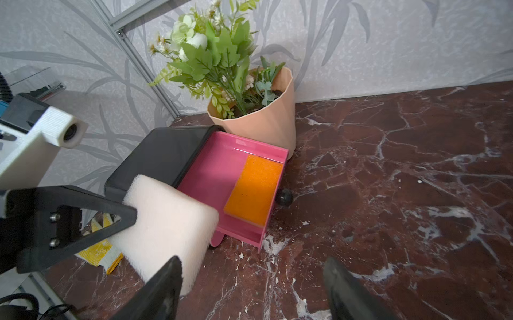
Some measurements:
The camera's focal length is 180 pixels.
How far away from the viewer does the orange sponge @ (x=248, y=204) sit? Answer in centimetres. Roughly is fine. 29 centimetres.
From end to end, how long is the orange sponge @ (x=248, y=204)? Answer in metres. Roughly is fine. 0.11 metres.
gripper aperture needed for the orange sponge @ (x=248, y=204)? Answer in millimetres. 68 millimetres.
